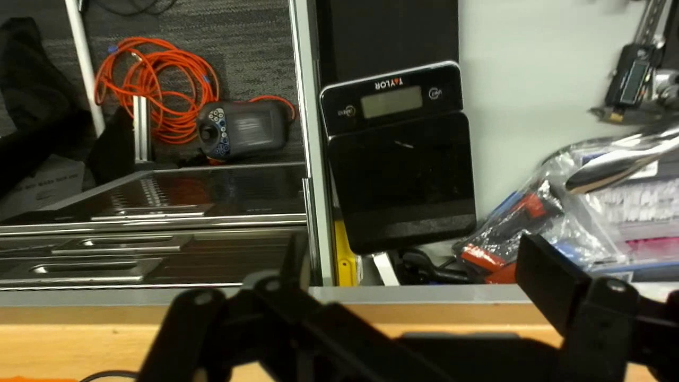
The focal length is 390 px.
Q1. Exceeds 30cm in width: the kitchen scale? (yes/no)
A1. no

